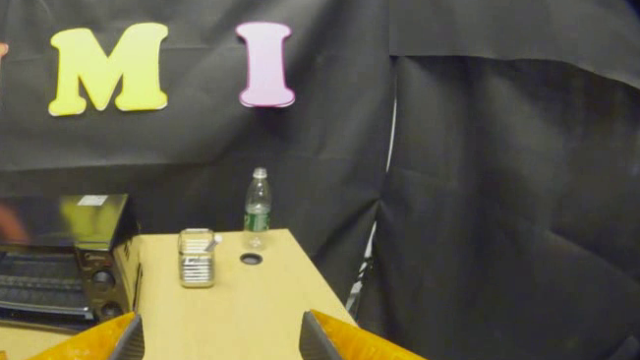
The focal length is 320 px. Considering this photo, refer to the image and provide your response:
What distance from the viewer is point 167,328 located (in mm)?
447

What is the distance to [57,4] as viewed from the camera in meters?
0.549

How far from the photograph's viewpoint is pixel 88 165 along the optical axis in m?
0.735

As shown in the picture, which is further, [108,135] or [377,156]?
[377,156]

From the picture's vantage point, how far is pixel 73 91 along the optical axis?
668 mm

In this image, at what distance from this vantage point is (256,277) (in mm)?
657

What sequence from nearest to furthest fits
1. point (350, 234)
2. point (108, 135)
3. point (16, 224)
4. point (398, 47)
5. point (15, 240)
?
point (15, 240) → point (16, 224) → point (108, 135) → point (398, 47) → point (350, 234)

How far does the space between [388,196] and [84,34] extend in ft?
3.937

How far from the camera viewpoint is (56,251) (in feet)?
1.089

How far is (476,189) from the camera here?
2.776 ft

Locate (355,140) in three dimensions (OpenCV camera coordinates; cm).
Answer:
(12.9, -15.6, 109.7)

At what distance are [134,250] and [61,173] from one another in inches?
17.92

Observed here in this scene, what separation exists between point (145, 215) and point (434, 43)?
1114 millimetres

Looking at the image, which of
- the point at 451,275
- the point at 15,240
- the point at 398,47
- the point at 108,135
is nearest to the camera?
the point at 15,240

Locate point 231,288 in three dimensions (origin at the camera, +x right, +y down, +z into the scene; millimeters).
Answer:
(-174, 258, 602)

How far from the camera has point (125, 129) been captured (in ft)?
2.526

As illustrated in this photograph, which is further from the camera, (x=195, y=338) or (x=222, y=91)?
(x=222, y=91)

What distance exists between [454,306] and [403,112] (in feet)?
2.448

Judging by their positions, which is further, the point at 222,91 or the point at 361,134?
the point at 361,134

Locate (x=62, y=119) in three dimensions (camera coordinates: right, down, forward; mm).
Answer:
(-721, -221, 668)

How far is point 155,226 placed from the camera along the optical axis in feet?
2.847

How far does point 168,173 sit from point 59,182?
35.3cm

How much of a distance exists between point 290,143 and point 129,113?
513mm
